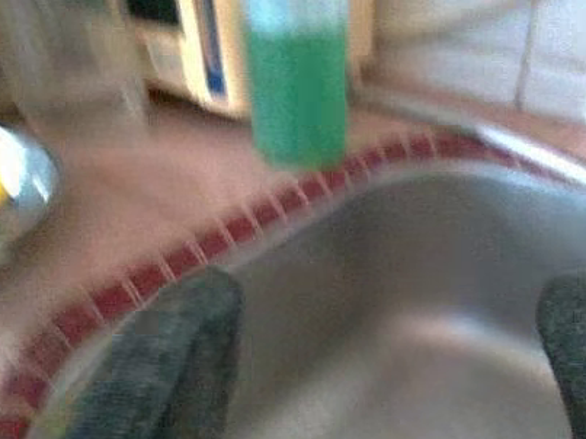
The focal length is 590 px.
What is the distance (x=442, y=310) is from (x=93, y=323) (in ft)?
0.829

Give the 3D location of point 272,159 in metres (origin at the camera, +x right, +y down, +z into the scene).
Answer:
(-0.012, -0.037, 0.368)

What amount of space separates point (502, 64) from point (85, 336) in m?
0.349

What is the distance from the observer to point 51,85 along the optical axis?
0.411 m

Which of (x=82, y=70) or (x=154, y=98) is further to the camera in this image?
(x=154, y=98)

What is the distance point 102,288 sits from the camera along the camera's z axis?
0.269 meters

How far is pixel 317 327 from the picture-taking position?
0.382 metres

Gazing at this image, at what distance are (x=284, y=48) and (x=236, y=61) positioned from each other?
52 millimetres

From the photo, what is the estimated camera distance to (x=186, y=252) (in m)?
0.298

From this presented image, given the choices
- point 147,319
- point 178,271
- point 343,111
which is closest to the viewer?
point 147,319

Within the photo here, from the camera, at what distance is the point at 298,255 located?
348mm

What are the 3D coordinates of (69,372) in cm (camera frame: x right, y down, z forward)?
(-9.0, 6.2, 23.9)

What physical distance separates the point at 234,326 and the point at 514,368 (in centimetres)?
35.4

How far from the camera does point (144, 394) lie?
63mm

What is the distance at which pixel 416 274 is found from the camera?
1.346 feet

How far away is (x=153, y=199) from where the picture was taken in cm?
33.8

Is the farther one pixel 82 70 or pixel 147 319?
pixel 82 70

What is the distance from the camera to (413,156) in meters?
0.388

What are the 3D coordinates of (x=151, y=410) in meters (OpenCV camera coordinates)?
(-0.015, 0.020, 0.062)

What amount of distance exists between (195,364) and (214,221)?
24.5 cm

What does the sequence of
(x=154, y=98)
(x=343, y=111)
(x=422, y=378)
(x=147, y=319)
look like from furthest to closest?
(x=154, y=98) → (x=422, y=378) → (x=343, y=111) → (x=147, y=319)

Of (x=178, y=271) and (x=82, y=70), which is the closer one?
(x=178, y=271)

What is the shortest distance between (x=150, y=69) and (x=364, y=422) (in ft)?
0.946
